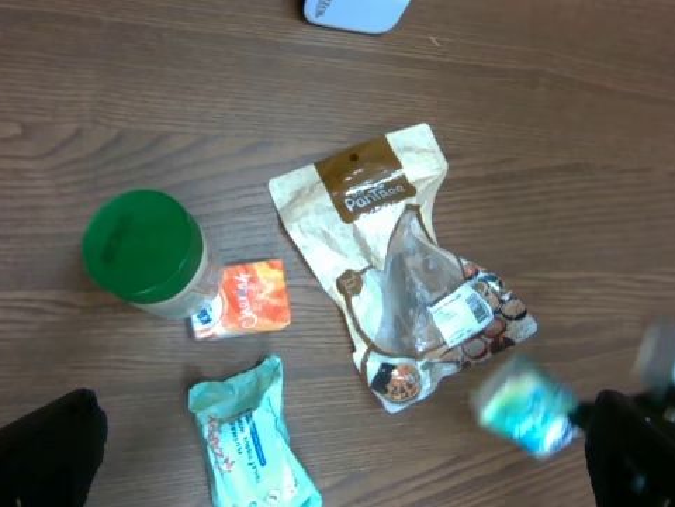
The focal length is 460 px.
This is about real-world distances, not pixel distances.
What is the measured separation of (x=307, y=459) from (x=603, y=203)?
1.358 feet

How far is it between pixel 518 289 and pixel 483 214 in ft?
0.272

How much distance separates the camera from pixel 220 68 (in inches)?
14.99

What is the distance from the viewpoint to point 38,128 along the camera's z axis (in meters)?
0.330

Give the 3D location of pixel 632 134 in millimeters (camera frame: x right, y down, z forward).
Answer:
(343, -138, 536)

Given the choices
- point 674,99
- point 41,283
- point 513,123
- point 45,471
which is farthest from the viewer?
point 674,99

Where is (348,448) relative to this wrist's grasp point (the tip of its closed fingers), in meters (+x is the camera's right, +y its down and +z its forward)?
(0.012, 0.130, 0.289)

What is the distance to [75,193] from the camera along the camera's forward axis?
1.095 feet

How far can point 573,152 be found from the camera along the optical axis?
1.648ft

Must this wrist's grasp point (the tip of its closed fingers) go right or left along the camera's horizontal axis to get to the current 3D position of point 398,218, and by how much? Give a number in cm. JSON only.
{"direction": "right", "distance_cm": 5.5}

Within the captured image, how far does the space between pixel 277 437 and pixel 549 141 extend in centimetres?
40.4

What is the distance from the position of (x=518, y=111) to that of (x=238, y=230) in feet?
1.048

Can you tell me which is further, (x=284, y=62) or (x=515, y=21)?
(x=515, y=21)

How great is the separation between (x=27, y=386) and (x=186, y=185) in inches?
7.21

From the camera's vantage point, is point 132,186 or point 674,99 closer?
point 132,186

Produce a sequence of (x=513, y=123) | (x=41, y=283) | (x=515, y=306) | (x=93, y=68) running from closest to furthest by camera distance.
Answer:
(x=41, y=283) < (x=93, y=68) < (x=515, y=306) < (x=513, y=123)

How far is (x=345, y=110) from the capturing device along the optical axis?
415mm

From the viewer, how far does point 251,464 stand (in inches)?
12.99

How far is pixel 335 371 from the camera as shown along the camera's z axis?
1.271 feet

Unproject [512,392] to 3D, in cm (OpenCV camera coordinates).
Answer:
(12.4, 9.9, 32.7)

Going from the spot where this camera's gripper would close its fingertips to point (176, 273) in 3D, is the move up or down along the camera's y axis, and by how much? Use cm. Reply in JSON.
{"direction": "up", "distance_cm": 2.2}

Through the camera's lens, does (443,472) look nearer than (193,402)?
No

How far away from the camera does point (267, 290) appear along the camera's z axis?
34.7 cm

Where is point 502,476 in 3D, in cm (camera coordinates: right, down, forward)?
(15.6, 21.1, 43.3)

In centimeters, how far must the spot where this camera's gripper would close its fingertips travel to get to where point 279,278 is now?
26.0

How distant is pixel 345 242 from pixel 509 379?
162 mm

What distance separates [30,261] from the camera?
31.9cm
